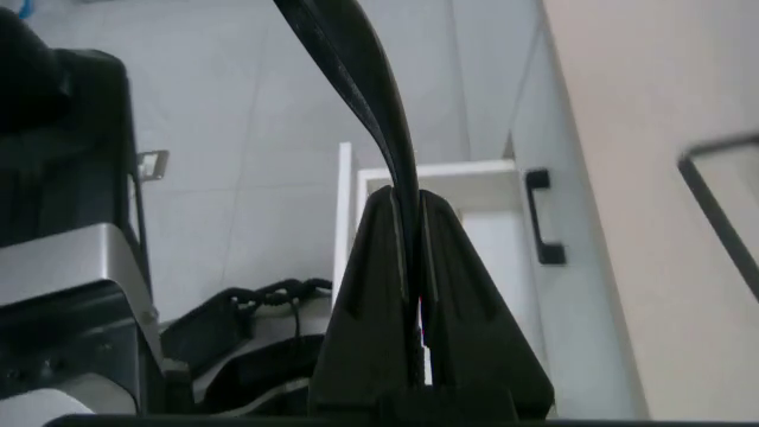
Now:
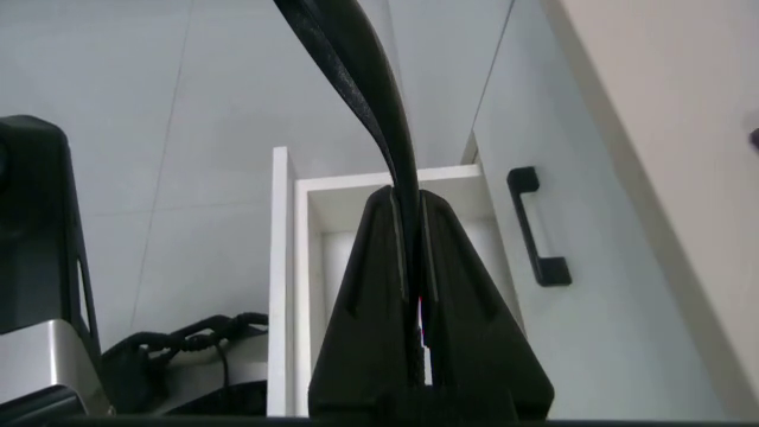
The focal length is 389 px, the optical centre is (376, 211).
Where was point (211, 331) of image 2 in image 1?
[286, 291]
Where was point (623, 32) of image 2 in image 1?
[601, 75]
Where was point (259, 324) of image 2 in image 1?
[324, 288]
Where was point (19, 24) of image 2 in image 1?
[132, 24]
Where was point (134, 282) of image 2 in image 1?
[223, 248]
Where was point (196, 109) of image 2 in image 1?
[273, 97]
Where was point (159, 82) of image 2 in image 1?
[242, 73]
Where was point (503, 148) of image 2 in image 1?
[529, 150]
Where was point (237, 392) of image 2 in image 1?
[305, 342]
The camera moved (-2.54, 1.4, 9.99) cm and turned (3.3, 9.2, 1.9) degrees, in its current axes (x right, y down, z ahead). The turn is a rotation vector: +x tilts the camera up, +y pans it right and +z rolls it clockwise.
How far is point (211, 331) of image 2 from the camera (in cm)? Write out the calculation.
In image 1: (286, 291)
Lens distortion: small
Corrected for the turn = (286, 291) rotated by (-3.3, -9.2, -1.9) degrees = (219, 324)
Parallax in x = 219 - 211 = 8 px, too small to triangulate
Depth by eye ≈ 76.2 cm
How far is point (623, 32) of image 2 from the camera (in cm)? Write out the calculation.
In image 1: (601, 75)
Lens distortion: small
Corrected for the turn = (601, 75) rotated by (-3.3, -9.2, -1.9) degrees = (517, 103)
Parallax in x = 517 - 623 = -106 px
Pixels from centre = 517 - 376 = 141 px
Depth = (focal length · move right - pixels from centre · move ahead) / parallax = (389 · (-2.54) - 141 · 9.99) / (-106) = (-988.06 - 1408.59) / (-106) = -2396.65 / (-106) = 22.6 cm
